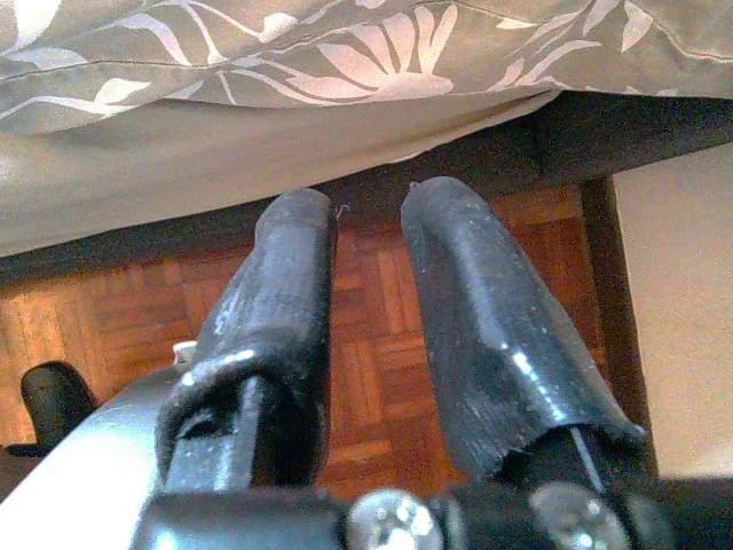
<question>quick q: the spot at pixel <426, 95> under 20in from the cam? Answer yes or no.</question>
<answer>Yes</answer>
<question>How much farther than the spot at pixel <637, 465> is the spot at pixel <363, 367> from the camera? In inches, please. Tell me briefly.</question>
<answer>That's about 26.0in.</answer>
<question>Depth of the spot at pixel <589, 249> minus depth of the spot at pixel <150, 132>? In inches, please. Tell me briefly.</question>
<answer>It's 20.9in deeper.</answer>
<question>At what distance from the camera does the spot at pixel <38, 348> appear? In inches, please. Tell me briefly.</question>
<answer>It's about 25.3in away.</answer>
<question>depth of the spot at pixel <41, 174>
In inches, please. Tell me briefly.</question>
<answer>It's 9.9in away.</answer>
